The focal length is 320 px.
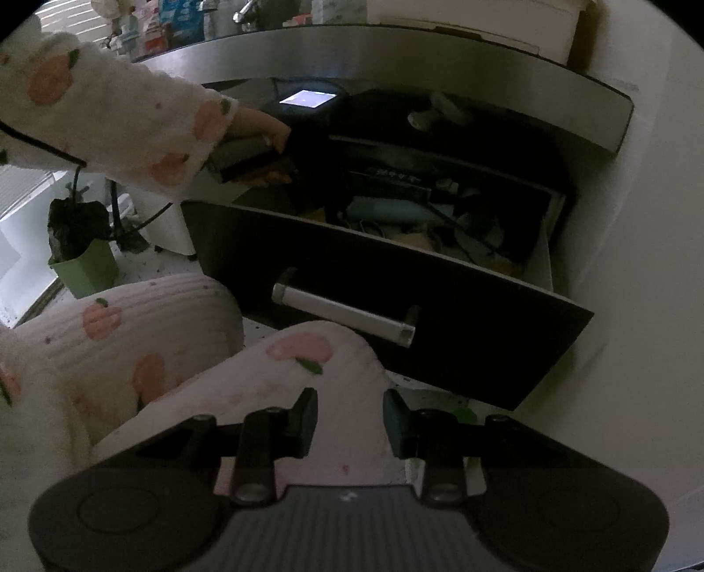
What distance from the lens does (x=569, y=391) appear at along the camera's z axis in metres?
0.28

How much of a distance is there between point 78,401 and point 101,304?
0.10 meters

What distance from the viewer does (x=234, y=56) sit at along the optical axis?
1.023ft

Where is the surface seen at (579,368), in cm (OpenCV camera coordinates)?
(24.7, 5.1, 27.5)

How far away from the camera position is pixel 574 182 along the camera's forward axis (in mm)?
365

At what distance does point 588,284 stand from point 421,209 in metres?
0.27

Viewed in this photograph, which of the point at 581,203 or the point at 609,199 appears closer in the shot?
the point at 609,199

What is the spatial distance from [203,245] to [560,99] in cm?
44.1

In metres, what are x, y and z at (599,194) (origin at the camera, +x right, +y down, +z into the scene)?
(0.303, -0.149, 0.277)

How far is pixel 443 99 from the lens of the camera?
44.8cm

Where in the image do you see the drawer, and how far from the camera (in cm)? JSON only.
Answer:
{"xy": [396, 282], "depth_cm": 29.3}

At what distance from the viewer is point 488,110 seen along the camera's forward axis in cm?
52.0

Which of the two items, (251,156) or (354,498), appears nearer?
(354,498)

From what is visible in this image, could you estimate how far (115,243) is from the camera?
3.861 ft

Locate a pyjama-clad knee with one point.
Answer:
[317,352]

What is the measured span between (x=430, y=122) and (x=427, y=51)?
186 millimetres

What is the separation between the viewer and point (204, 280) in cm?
35.5

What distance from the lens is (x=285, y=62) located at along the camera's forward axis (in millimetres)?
305

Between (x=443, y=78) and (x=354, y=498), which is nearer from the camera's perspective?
(x=354, y=498)
